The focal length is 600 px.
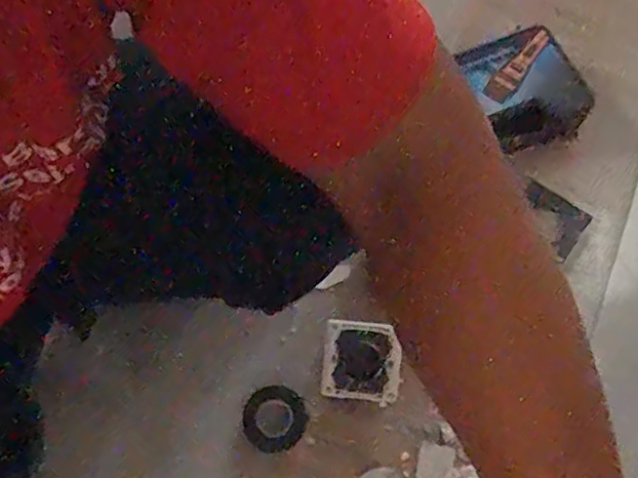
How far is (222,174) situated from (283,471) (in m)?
0.391

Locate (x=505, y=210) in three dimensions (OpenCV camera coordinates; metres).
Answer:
(0.083, -0.013, 0.267)

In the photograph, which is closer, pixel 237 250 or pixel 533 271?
pixel 533 271

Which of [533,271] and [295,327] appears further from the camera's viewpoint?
[295,327]

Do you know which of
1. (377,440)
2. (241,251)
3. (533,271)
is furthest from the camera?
(377,440)

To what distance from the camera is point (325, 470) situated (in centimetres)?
63.6

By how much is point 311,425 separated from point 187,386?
0.141 m

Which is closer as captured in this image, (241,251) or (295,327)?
(241,251)

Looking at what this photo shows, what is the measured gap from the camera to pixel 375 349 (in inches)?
25.21

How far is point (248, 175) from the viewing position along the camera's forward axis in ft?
1.196

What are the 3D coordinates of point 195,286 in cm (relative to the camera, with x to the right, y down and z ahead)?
(-8.5, 3.2, 41.5)

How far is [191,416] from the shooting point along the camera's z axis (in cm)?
65.6

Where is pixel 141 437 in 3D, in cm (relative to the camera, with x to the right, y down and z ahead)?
(-19.0, 21.3, 65.0)

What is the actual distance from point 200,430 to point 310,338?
0.155 metres

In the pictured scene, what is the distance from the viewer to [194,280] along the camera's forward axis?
41.2 centimetres

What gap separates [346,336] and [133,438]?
0.254 meters

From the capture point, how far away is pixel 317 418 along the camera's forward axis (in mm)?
648

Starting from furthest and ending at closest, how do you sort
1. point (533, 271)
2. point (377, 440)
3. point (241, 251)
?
point (377, 440)
point (241, 251)
point (533, 271)

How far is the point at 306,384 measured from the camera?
654 mm

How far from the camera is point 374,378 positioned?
644 mm

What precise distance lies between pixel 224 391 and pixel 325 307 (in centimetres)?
14.4

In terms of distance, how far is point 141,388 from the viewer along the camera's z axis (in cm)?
65.8

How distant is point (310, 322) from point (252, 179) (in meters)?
0.314
